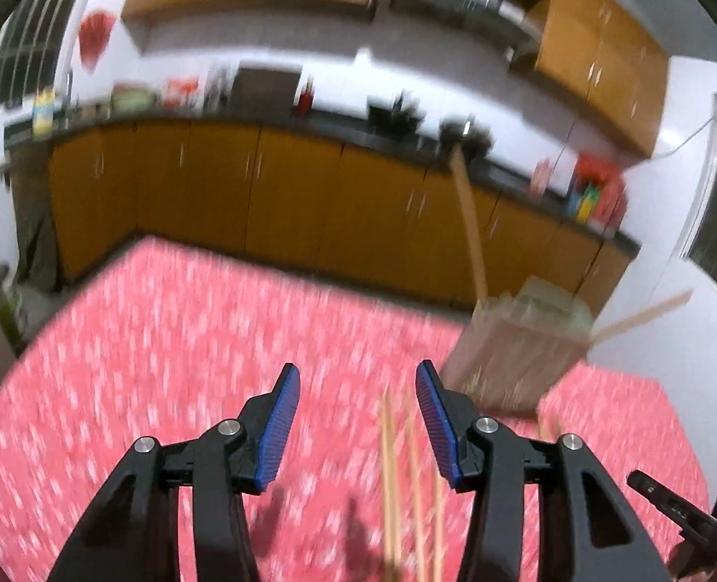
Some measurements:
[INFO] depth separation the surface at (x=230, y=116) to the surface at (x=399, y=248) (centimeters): 34.4
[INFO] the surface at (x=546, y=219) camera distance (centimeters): 129.7
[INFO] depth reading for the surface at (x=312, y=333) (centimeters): 34.8
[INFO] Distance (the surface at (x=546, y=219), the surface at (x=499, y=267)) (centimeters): 37.4
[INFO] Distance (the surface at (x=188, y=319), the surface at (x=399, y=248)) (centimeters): 122.4
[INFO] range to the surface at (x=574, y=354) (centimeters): 23.9
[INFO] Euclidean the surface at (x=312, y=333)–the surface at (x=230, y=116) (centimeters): 123.6
